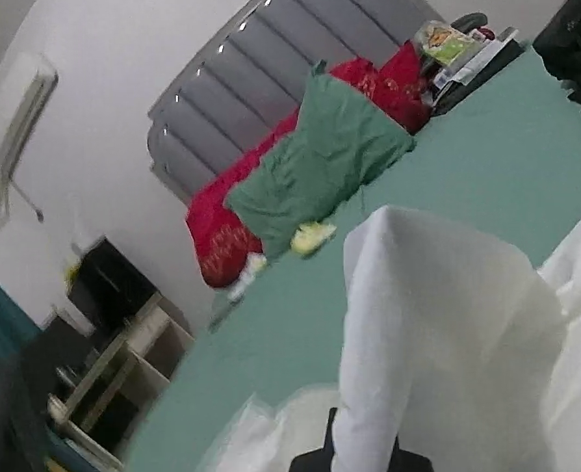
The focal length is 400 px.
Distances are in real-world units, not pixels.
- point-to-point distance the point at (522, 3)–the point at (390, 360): 90.8 inches
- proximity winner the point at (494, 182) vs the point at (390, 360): the point at (390, 360)
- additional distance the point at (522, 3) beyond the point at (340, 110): 19.3 inches
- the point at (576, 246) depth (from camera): 7.3 inches
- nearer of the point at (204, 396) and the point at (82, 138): the point at (204, 396)
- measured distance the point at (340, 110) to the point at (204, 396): 33.5 inches
